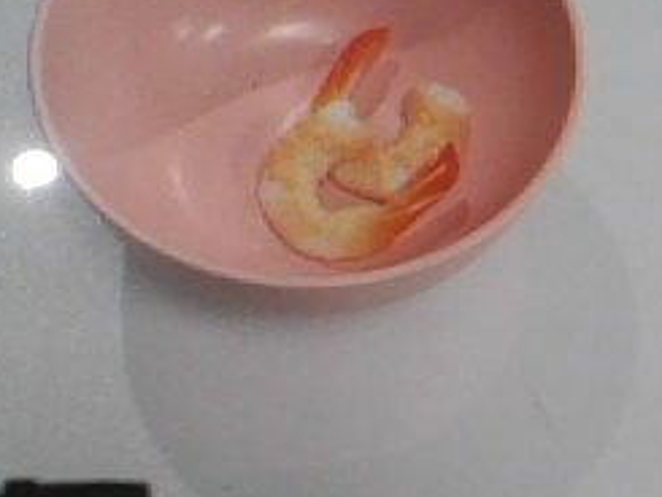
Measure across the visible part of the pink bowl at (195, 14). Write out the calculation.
True size ~ 13.0 cm
Edges: (44, 1), (566, 132)
Size in pixels = sqrt((566 - 44)**2 + (132 - 1)**2) = 538 px
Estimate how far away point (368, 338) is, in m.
0.349
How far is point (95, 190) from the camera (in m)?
0.299
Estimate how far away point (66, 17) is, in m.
0.328
